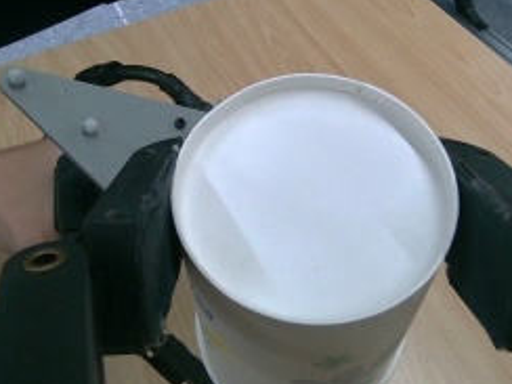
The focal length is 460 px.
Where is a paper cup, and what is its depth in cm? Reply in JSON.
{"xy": [315, 187], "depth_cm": 8.1}
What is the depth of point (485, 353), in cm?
31.6
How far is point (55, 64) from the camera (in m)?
0.508
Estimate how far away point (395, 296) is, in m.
0.069
